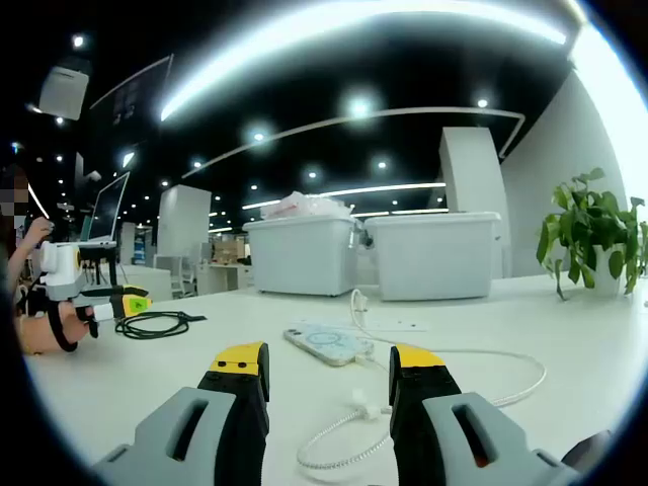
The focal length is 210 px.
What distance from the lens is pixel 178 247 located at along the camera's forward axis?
3817 millimetres

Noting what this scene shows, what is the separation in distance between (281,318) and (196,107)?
3.265m

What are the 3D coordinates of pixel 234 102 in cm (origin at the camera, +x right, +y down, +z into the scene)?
(-139.2, -193.7, 224.1)

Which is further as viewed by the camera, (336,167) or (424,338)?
(336,167)

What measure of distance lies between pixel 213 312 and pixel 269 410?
0.415 m

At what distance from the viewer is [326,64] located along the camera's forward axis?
1.791m

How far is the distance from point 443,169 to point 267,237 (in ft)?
9.986

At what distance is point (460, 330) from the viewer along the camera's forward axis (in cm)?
30.3

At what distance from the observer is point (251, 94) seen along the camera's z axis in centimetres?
216.9

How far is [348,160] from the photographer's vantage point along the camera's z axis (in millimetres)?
4181

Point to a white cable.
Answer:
(373, 412)

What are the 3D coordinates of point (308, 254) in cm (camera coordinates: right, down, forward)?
(-9.0, 3.8, 71.2)

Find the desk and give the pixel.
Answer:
(152, 385)

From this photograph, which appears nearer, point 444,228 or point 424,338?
point 424,338

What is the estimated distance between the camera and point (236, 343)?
29.2 centimetres

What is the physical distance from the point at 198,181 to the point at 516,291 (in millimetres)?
5830

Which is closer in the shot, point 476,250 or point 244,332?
point 244,332

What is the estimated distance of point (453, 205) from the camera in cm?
253.3

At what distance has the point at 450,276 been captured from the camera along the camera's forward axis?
52.8 centimetres
